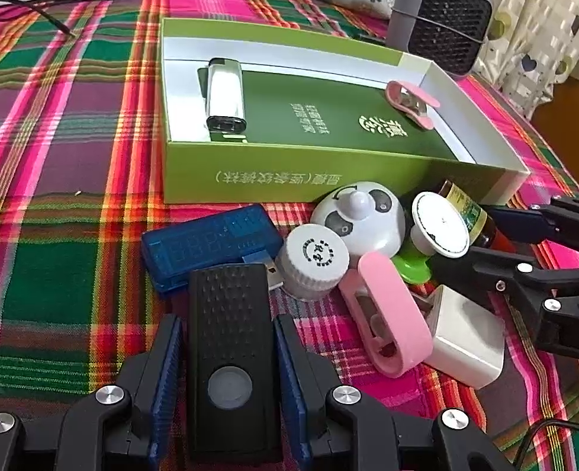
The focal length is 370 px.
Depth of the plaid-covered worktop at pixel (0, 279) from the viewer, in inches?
approximately 4.3 in
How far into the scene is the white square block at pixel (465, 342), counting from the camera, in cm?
approximately 13.4 cm
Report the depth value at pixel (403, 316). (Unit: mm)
approximately 129 mm
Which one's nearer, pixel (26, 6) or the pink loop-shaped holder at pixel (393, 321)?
the pink loop-shaped holder at pixel (393, 321)
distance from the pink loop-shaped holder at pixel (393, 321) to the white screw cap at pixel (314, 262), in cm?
approximately 3.7 cm
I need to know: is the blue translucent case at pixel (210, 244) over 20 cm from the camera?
no
